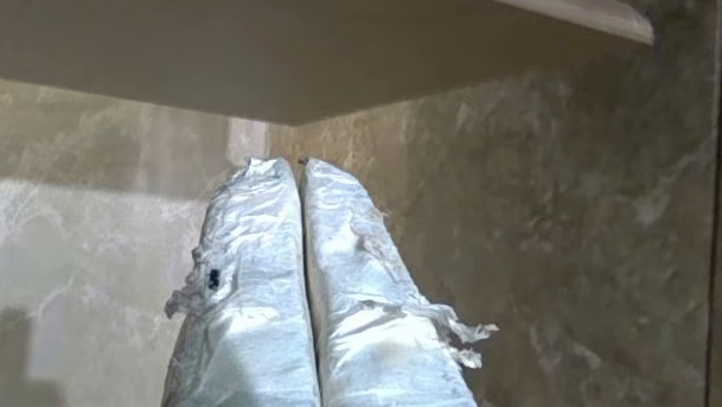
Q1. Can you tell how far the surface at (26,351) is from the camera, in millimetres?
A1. Approximately 576 millimetres

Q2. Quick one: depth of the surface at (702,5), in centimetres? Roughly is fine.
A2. Approximately 36 centimetres

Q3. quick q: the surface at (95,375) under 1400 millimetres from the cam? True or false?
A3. True

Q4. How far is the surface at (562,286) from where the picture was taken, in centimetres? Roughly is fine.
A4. Approximately 40 centimetres

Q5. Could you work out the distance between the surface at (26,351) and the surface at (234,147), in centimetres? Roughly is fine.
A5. Approximately 26 centimetres

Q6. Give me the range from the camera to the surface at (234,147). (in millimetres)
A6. Approximately 700 millimetres

